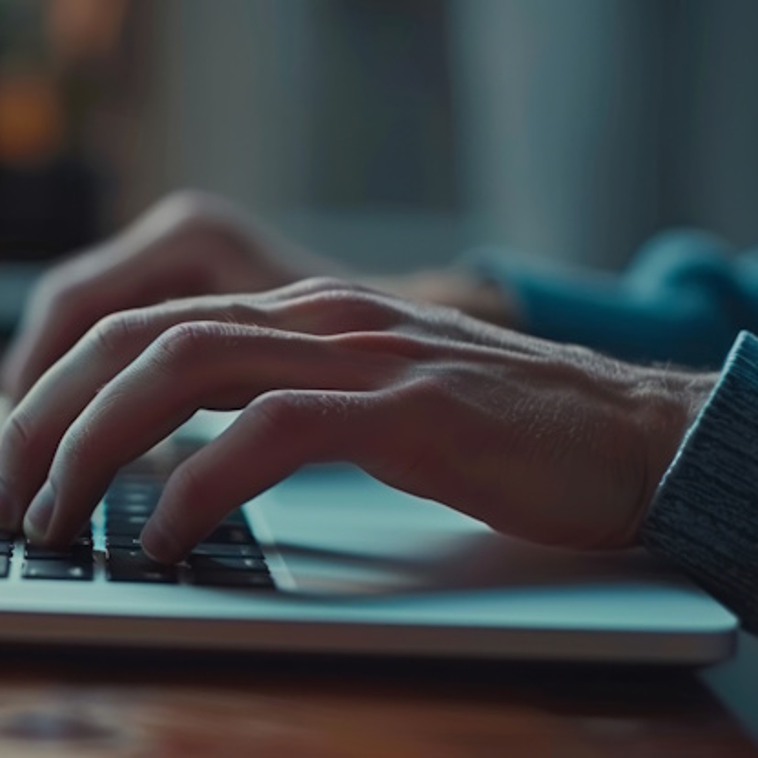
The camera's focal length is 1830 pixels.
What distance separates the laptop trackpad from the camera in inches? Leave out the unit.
15.2
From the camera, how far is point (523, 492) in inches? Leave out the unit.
14.7
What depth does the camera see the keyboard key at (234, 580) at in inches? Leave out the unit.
14.0
